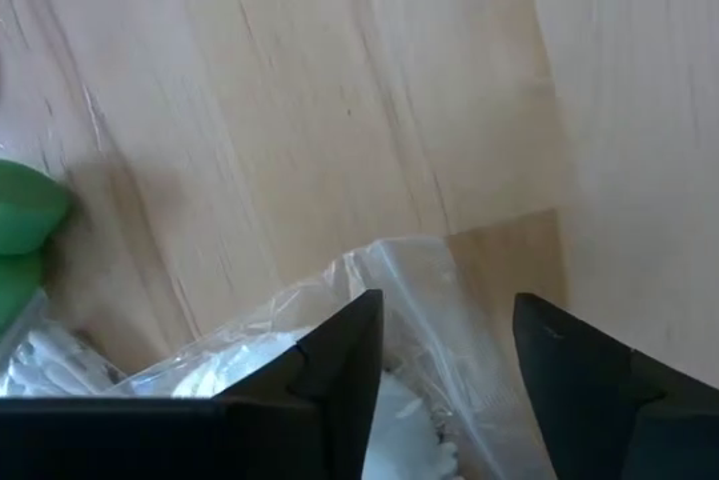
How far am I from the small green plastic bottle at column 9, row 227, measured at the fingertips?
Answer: 4.8 inches.
